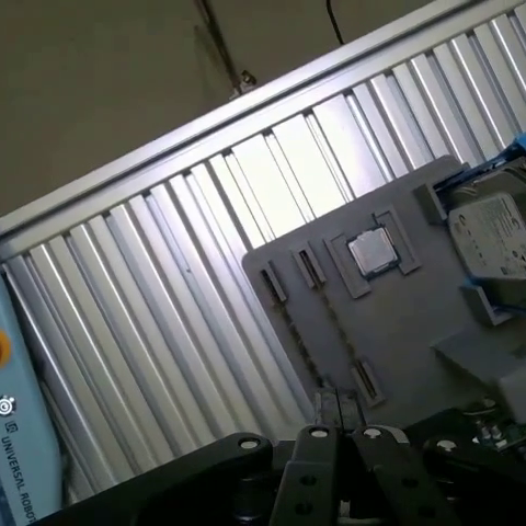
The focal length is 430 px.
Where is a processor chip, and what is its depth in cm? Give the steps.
Pixel: (372, 249)
Opposite edges: (364, 232), (382, 270)
Span in pixels = √((382 − 364)² + (270 − 232)²) = 42 px
Actual span ≈ 3.6 cm
Distance from the camera = focal length × actual span ÷ span in pixels = 430 × 3.6 ÷ 42 = 36.9 cm
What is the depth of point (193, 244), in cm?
37.8
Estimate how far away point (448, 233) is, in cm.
37.0
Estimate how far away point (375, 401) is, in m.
0.355
